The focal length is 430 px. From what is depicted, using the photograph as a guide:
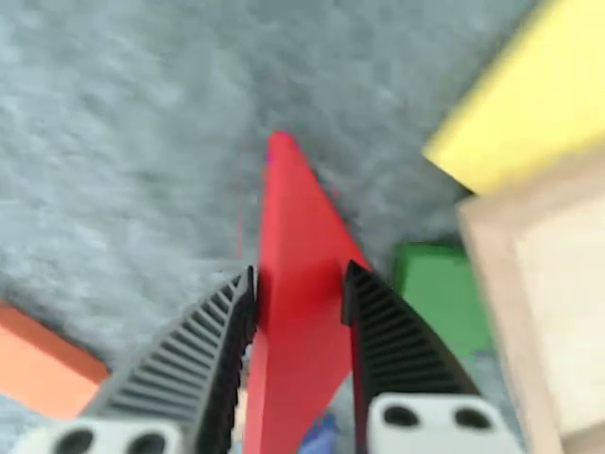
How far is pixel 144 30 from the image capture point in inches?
4.30

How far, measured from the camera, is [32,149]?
0.393ft

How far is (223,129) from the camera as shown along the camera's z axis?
0.12m

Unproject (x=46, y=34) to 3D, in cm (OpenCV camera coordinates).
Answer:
(-6.5, -4.9, 10.9)

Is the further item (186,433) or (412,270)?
(412,270)

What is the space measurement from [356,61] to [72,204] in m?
0.09

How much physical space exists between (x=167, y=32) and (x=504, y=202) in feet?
0.32

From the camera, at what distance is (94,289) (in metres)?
0.14

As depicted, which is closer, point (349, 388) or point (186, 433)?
point (186, 433)

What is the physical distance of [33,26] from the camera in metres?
0.11

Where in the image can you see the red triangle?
[294,218]

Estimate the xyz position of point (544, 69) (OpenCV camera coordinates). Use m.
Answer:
(0.061, -0.040, 0.108)

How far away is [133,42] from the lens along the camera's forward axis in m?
0.11

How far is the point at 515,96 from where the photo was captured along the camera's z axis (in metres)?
0.11

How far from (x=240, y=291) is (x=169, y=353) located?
2.4 cm

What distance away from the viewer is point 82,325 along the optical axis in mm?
142

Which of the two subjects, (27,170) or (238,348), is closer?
(238,348)

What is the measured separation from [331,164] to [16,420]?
149 millimetres
